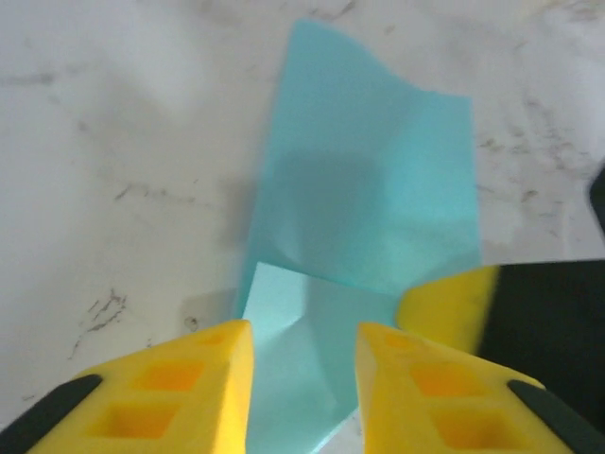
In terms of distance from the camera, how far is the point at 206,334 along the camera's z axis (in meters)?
0.081

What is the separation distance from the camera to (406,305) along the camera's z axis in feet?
0.458

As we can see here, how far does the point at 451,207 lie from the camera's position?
0.185 meters

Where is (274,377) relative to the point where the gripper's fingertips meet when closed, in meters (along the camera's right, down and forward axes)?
(-0.010, 0.024, 0.034)

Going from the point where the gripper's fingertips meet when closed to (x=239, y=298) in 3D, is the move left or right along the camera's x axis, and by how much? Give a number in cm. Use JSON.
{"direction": "left", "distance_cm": 2.3}

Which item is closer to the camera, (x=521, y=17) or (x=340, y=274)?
(x=340, y=274)

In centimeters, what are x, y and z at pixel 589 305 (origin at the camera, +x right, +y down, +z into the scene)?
(8.1, 2.2, 10.2)

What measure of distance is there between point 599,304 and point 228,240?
11.4 cm

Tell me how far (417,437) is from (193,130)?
11.1cm

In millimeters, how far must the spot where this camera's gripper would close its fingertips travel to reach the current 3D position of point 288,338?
39

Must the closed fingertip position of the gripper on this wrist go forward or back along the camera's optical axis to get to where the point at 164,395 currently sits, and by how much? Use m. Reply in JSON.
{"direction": "back", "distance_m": 0.037}

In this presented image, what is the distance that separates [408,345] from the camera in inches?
3.00

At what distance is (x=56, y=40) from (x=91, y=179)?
0.042 m

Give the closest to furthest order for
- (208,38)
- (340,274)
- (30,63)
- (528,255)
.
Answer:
(30,63)
(208,38)
(340,274)
(528,255)

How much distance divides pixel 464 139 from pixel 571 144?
107 millimetres

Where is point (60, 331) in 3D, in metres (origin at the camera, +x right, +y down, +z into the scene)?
(-0.070, 0.031, 0.106)

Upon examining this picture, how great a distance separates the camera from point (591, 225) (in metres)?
0.250

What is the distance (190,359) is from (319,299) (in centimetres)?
7.6

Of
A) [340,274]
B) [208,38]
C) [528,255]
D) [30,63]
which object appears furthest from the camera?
[528,255]

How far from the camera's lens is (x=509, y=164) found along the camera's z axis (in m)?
0.210

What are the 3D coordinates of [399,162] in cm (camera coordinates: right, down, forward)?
(4.5, -2.9, 17.0)

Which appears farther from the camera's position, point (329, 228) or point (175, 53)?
point (329, 228)

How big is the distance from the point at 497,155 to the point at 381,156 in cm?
8.4

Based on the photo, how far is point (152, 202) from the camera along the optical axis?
120 mm

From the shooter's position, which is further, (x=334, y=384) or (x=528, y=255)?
(x=528, y=255)

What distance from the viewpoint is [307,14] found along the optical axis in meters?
0.151

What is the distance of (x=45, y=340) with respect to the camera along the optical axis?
104 millimetres
